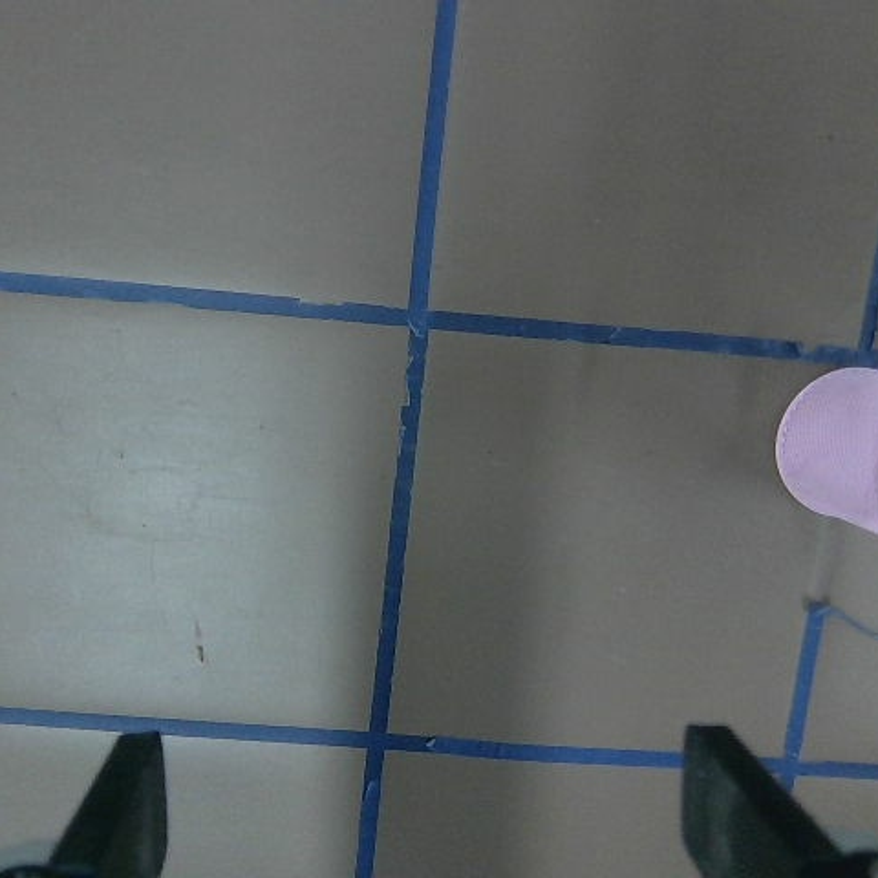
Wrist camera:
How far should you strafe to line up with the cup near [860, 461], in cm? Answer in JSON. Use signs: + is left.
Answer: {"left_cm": -21.8}
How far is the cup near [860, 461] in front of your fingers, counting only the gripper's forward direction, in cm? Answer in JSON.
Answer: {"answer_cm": 22.6}
